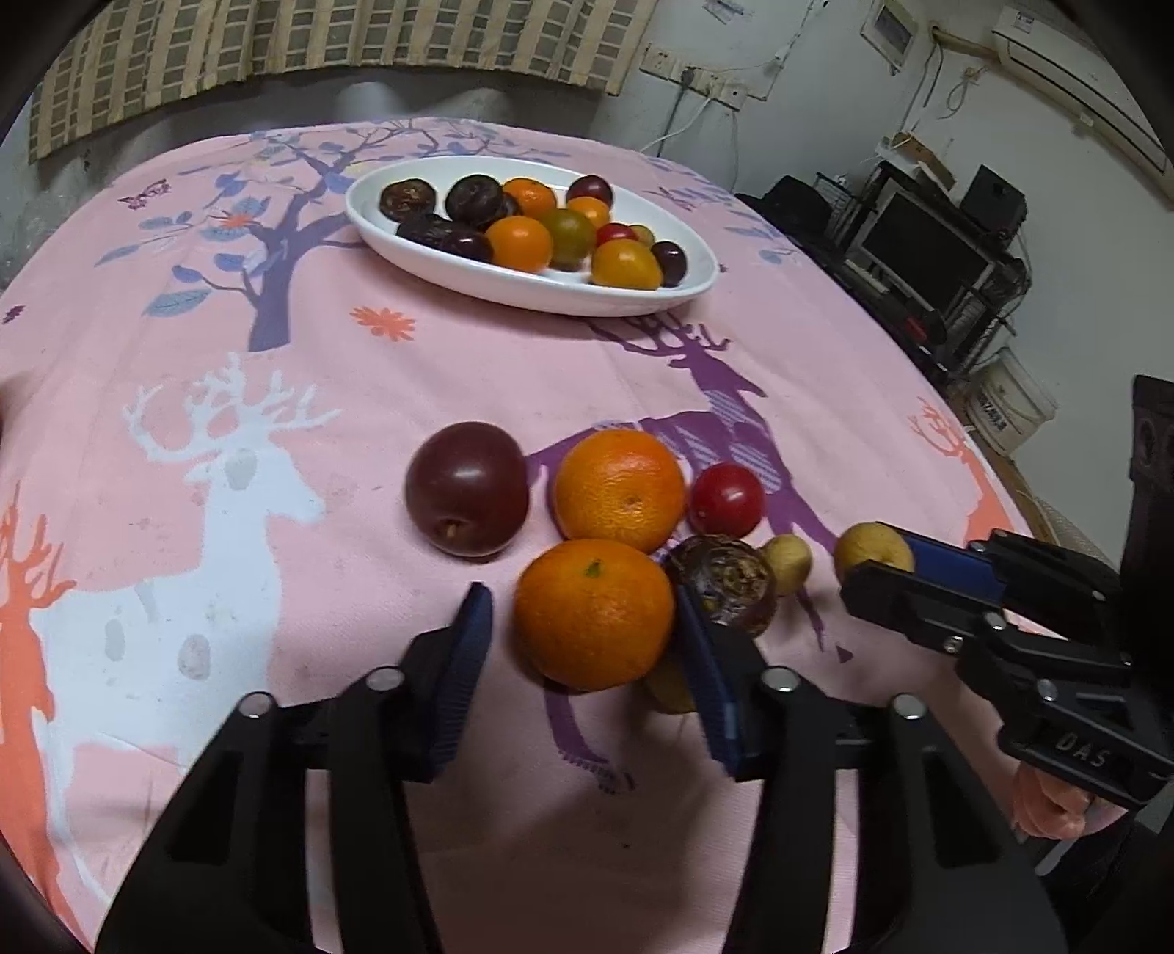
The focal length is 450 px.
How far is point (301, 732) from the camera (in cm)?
6.4
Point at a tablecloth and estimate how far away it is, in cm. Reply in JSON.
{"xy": [221, 368], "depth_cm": 14.7}
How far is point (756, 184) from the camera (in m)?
1.11
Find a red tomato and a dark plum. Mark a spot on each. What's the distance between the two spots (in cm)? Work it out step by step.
Red tomato: at (727, 500), depth ≈ 15.7 cm
Dark plum: at (468, 497), depth ≈ 11.9 cm
Offset in the image plane ≈ 8.3 cm
Depth offset = 15.7 - 11.9 = 3.8 cm
Total distance = sqrt(offset in the image plane^2 + depth offset^2) = sqrt(8.3^2 + 3.8^2) = 9.1 cm
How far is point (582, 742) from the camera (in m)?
0.11
